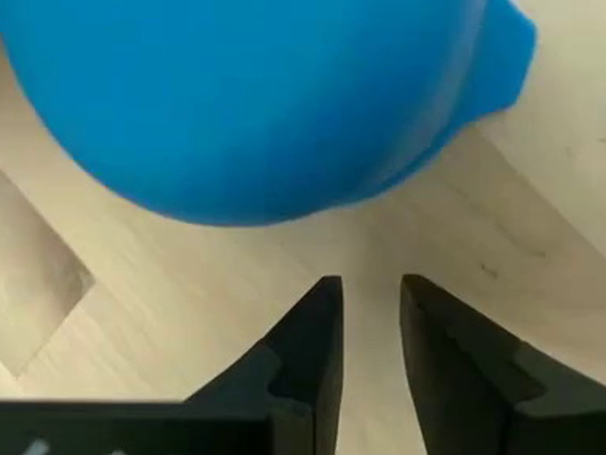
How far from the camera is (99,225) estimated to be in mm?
138

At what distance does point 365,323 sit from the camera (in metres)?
0.119

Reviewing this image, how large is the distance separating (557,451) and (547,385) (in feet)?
0.048

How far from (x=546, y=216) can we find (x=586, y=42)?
0.033 meters

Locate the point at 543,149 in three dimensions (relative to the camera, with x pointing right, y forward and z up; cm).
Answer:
(4.7, 9.8, 1.5)

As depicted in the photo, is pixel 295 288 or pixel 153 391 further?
pixel 153 391

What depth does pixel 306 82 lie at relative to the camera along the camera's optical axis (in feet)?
0.216

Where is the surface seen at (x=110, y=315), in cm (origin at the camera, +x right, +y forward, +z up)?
(-5.2, 14.4, -2.4)

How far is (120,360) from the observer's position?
0.146 metres

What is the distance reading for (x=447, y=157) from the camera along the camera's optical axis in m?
0.105

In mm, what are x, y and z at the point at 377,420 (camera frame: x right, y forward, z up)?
(18, 123, -45)

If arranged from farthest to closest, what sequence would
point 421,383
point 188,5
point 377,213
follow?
point 377,213 → point 421,383 → point 188,5

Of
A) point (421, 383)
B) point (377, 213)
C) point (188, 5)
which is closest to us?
point (188, 5)

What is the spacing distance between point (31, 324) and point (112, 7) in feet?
0.383

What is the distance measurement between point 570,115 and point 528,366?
5.3 cm

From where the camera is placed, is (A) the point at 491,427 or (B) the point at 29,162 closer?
(A) the point at 491,427

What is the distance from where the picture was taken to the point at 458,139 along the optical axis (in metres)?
0.103

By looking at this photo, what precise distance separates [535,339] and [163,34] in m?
0.091

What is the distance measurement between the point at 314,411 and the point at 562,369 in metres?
0.032

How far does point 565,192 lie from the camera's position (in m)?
0.099

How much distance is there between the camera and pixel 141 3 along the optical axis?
68 mm

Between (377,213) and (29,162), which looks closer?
(377,213)

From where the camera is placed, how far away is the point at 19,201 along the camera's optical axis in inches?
5.74
